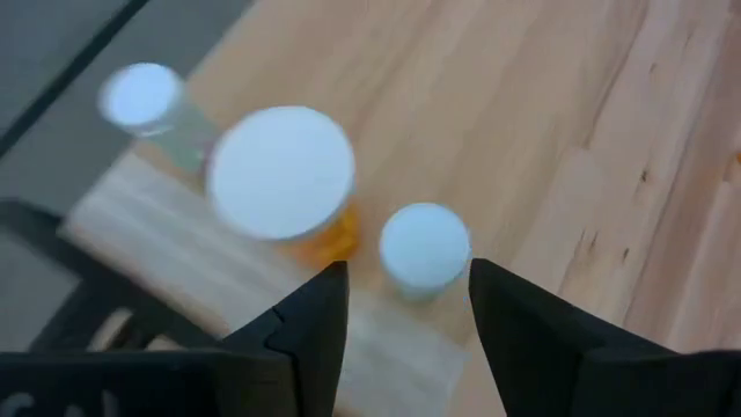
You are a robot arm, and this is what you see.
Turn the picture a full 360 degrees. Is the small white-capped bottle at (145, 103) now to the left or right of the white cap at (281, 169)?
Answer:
Left
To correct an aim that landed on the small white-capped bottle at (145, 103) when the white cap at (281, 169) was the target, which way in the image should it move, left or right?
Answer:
Right
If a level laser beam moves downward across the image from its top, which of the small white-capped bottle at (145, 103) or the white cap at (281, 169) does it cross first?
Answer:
The small white-capped bottle
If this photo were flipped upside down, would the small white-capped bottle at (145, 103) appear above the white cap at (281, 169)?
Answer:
No
